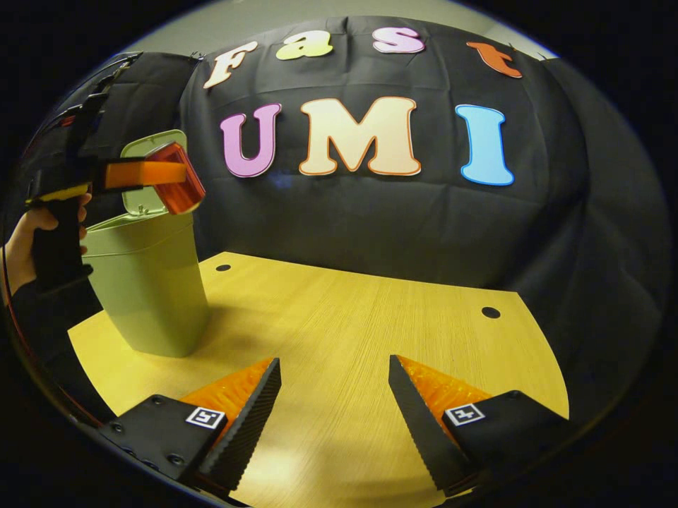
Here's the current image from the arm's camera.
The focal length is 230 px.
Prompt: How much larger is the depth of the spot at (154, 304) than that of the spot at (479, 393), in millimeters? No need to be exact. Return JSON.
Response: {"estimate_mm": 179}

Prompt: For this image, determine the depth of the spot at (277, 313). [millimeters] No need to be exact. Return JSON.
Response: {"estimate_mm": 464}

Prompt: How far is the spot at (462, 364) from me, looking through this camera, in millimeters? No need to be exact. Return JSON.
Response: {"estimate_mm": 315}

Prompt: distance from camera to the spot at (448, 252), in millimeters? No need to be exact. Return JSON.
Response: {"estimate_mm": 607}

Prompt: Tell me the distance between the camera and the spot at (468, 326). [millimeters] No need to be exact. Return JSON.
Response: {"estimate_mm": 423}

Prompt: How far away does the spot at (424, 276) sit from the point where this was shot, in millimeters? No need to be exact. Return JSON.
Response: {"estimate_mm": 658}

